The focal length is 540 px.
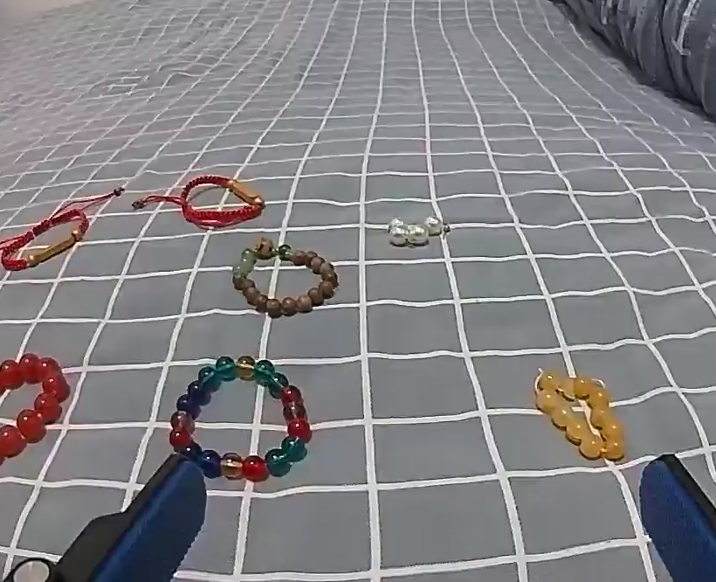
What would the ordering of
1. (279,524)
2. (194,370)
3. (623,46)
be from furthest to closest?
(623,46) > (194,370) > (279,524)

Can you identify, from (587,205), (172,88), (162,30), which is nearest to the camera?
(587,205)

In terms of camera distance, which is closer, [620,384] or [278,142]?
[620,384]

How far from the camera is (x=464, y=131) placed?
0.465 metres

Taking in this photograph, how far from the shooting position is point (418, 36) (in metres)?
0.806

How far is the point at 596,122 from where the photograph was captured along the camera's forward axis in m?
0.488

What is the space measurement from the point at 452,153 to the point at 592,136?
0.474ft

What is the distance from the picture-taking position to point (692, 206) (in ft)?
1.104

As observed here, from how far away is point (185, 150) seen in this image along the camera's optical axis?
1.526 ft

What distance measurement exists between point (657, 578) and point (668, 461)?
9.4 cm

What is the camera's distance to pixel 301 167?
0.415 meters

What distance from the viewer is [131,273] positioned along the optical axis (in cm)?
31.4

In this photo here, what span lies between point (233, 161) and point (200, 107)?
0.185 metres

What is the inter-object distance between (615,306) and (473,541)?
0.529ft

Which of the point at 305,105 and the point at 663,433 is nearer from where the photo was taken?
the point at 663,433

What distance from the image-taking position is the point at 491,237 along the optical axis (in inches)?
12.83

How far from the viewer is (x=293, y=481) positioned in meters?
0.200

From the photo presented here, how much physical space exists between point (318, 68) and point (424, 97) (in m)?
0.197

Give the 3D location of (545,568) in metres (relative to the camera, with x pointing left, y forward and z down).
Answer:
(-0.062, 0.159, 0.096)

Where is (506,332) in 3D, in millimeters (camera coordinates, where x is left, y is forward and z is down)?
(-74, 261, 21)

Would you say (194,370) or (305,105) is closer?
(194,370)

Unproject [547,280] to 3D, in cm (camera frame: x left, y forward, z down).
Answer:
(-10.6, 29.0, -0.7)

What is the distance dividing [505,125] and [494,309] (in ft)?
0.892
